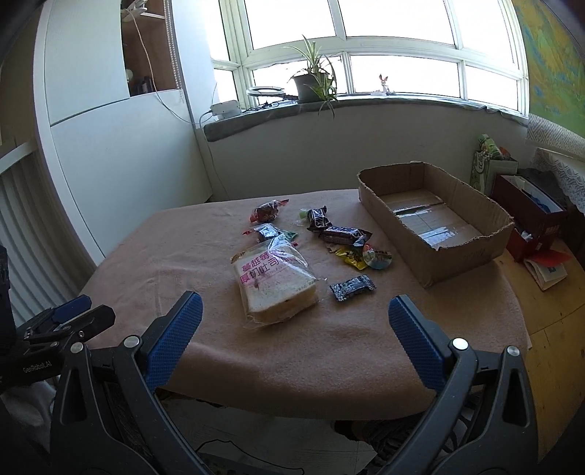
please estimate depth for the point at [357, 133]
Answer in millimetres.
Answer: 761
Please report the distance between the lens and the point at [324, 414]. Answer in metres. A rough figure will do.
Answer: 0.16
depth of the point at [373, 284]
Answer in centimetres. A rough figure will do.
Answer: 25
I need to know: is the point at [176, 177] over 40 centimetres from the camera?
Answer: Yes.
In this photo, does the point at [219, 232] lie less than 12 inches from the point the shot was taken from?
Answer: No.
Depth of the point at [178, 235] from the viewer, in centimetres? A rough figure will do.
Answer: 46
